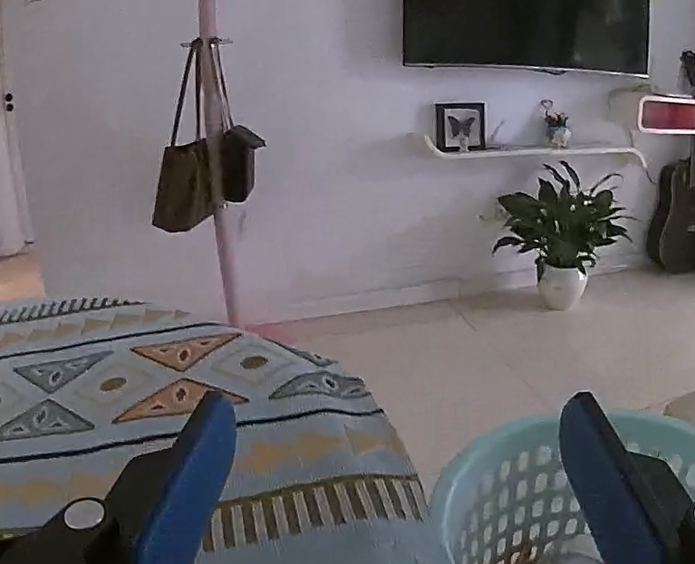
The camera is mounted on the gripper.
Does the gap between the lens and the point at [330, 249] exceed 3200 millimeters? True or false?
False
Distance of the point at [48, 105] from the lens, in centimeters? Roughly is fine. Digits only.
158
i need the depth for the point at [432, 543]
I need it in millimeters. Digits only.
238
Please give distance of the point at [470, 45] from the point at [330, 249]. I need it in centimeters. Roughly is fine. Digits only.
86
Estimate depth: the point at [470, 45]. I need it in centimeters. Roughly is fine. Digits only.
175
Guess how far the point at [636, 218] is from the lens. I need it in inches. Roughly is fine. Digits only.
86
